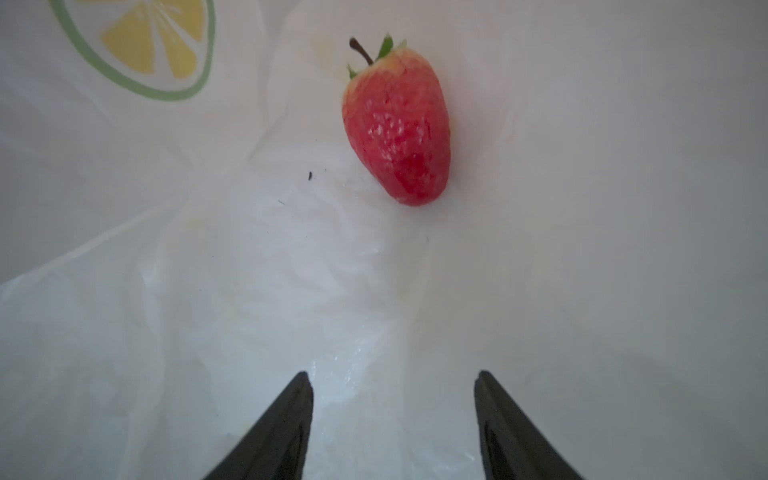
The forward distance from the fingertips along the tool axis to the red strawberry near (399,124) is 74mm.
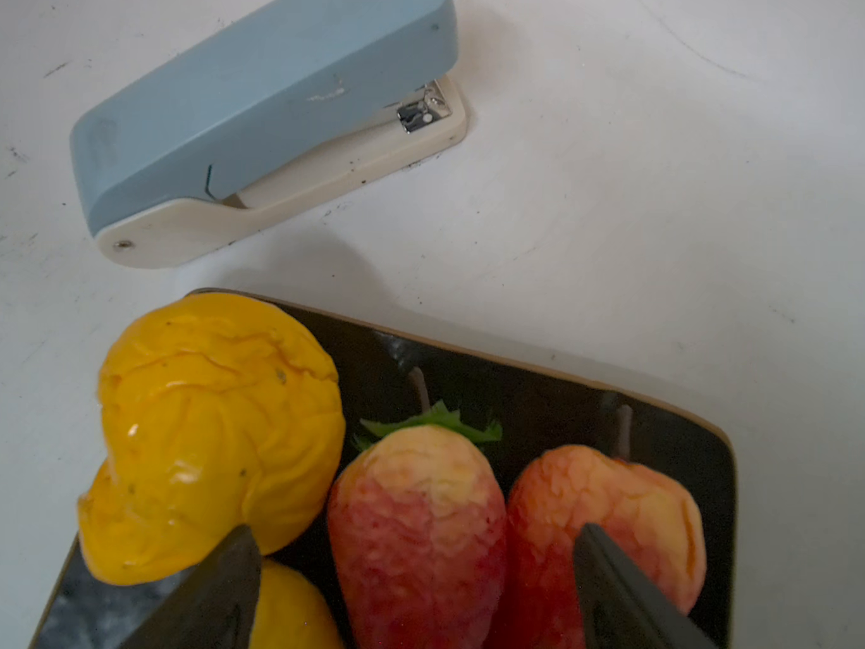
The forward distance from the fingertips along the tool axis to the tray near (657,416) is 48mm.
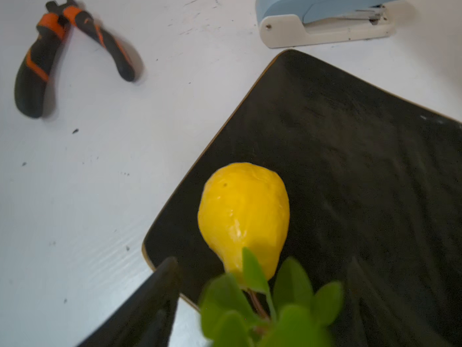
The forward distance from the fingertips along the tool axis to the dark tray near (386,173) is 80mm.
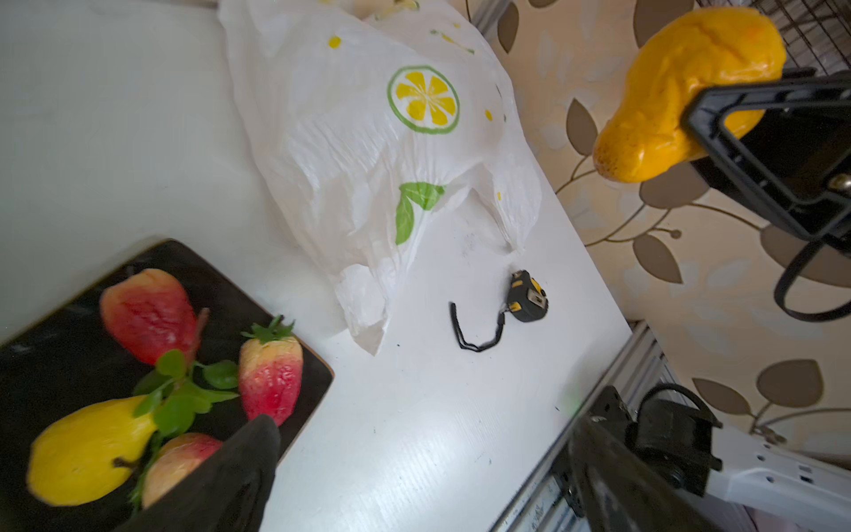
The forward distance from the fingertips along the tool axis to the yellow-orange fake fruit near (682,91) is 97mm.
